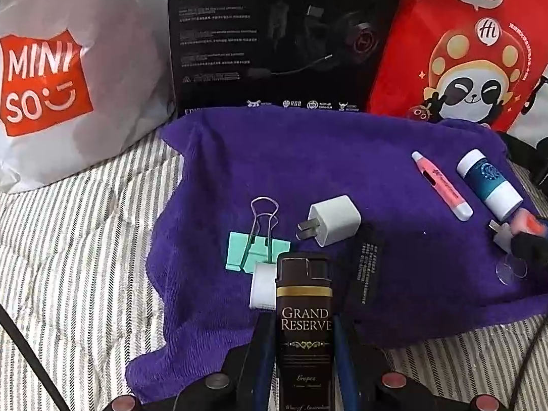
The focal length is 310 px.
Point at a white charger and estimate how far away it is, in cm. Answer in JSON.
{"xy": [335, 218], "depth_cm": 21.4}
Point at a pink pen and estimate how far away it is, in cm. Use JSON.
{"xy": [436, 177], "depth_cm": 28.1}
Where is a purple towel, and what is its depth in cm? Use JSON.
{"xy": [439, 285], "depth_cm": 22.9}
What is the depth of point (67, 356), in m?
0.16
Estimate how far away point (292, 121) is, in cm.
27.1
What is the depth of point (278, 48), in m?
0.25
